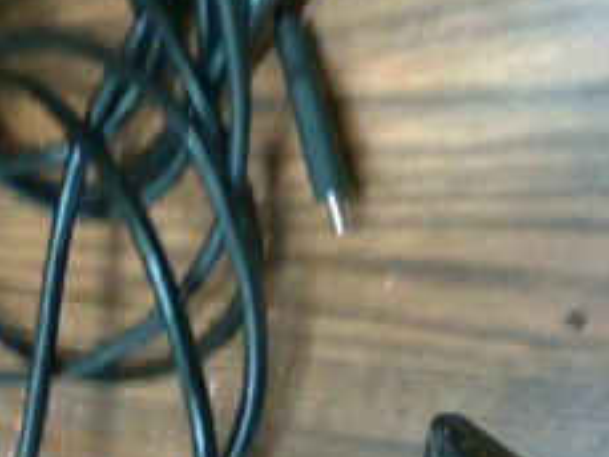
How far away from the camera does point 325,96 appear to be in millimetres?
165

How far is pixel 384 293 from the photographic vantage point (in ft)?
0.55

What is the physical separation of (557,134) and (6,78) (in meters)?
0.12

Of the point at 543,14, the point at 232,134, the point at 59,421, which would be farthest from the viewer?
the point at 59,421

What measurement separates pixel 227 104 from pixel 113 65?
0.089ft

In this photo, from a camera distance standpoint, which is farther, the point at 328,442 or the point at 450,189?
the point at 328,442

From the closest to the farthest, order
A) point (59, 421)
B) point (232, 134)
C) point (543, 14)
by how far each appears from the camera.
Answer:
point (543, 14), point (232, 134), point (59, 421)

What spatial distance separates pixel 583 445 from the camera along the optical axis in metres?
0.15

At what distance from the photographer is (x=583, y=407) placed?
0.15 metres

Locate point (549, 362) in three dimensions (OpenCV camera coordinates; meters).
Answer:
(0.040, 0.022, 0.156)

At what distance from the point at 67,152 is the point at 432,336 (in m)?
0.08

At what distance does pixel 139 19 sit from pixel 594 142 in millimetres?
89

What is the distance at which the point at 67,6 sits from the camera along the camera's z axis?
0.19 m

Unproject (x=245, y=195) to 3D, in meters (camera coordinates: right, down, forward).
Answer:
(-0.012, -0.007, 0.171)

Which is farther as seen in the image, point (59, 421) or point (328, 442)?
point (59, 421)

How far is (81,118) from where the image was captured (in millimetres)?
178

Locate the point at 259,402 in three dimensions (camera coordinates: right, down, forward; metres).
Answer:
(-0.010, 0.034, 0.177)

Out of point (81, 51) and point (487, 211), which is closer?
point (487, 211)

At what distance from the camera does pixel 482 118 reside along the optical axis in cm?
15.3

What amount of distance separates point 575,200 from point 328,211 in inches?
1.70

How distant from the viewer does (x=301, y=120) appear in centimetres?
16.3

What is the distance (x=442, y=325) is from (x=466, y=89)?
0.04 meters

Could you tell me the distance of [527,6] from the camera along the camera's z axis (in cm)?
14.6
